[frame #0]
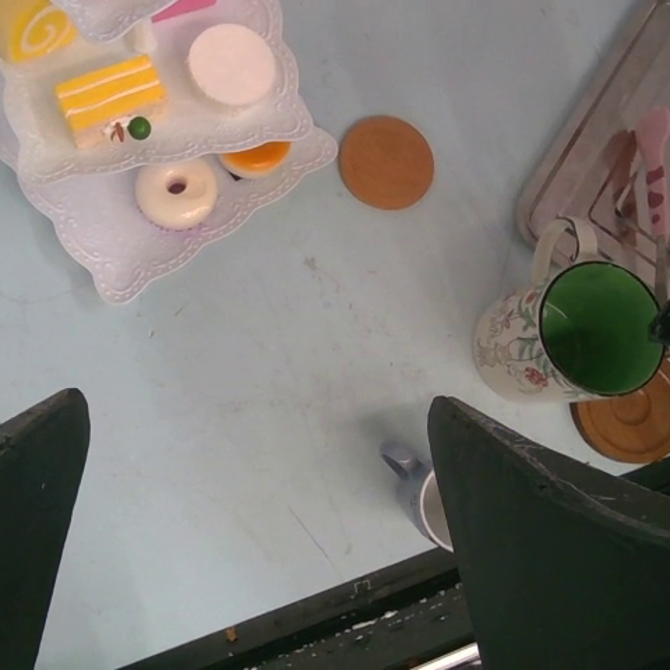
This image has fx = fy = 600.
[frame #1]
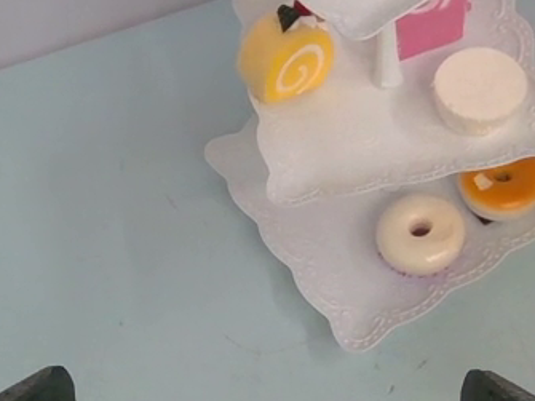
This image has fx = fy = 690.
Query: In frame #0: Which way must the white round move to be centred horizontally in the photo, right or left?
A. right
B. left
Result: A. right
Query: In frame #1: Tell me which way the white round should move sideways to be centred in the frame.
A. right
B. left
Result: B. left
